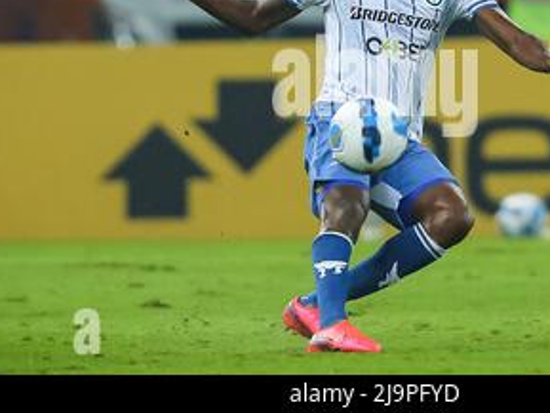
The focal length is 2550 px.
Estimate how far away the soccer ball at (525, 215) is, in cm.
1584.4
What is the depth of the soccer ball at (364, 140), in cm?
907.8
